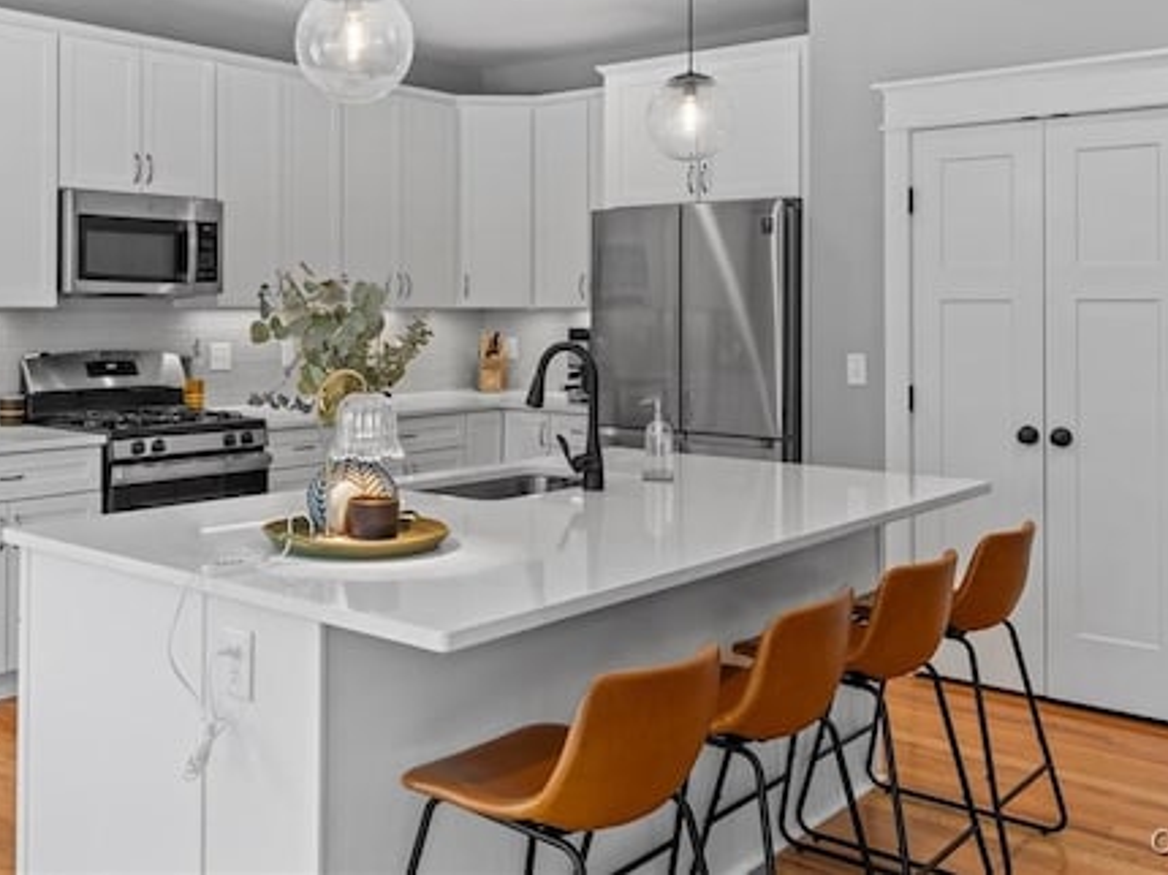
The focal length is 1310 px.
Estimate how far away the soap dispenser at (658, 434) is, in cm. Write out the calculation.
Edges: (659, 397), (655, 481)
Real size ≈ 23.5 cm
Apparent size = √((659 - 655)² + (481 - 397)²) = 84 px
Depth = focal length × real size / apparent size = 1310 × 23.5 / 84 = 366.5 cm
